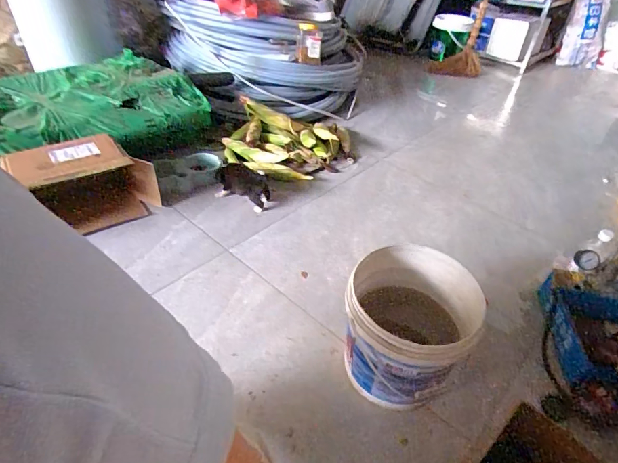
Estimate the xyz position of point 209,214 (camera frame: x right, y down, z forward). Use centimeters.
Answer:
(-31.9, -5.3, 128.8)

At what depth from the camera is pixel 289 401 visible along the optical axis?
0.852 meters

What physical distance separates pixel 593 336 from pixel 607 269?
20.0cm

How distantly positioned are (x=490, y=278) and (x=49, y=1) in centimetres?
192.4

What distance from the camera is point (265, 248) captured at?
120.0 centimetres

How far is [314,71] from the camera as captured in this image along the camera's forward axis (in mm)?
1680

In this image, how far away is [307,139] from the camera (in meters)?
1.551

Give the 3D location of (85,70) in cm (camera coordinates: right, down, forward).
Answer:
(-76.5, -55.1, 138.3)

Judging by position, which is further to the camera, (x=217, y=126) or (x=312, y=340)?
(x=217, y=126)

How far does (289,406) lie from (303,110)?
1.248 meters

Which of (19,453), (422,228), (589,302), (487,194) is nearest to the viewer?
(19,453)

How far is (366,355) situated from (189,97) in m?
1.146

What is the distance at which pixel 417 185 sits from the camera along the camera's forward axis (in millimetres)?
1477

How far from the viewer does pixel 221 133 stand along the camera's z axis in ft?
4.982

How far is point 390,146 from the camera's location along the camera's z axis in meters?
1.674

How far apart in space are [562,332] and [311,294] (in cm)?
61.6

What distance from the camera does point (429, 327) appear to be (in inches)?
35.21

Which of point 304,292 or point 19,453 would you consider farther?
point 304,292

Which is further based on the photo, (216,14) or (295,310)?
(216,14)

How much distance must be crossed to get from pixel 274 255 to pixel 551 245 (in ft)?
2.863

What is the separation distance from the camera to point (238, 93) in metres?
1.616

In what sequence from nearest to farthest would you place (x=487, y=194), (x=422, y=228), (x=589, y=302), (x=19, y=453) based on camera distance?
(x=19, y=453)
(x=589, y=302)
(x=422, y=228)
(x=487, y=194)

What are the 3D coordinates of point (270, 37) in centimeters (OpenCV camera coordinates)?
(-15.4, -77.0, 158.3)
